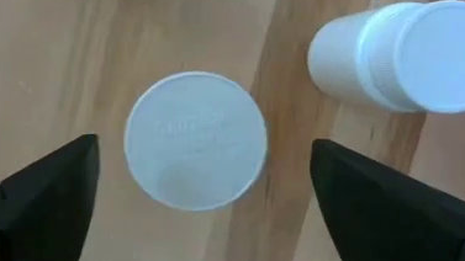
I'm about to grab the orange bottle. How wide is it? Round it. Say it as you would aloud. Four centimetres.
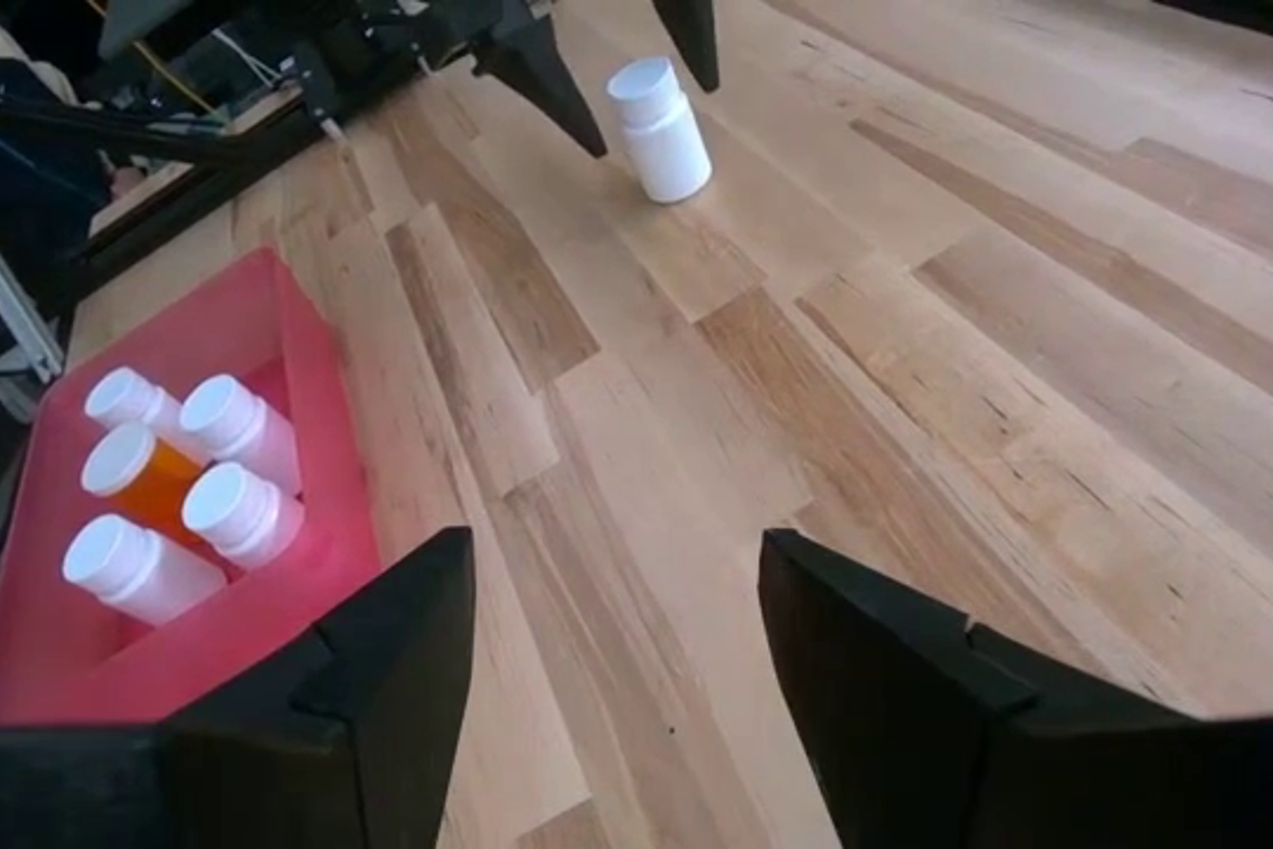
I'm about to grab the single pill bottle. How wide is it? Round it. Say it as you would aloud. Four centimetres.
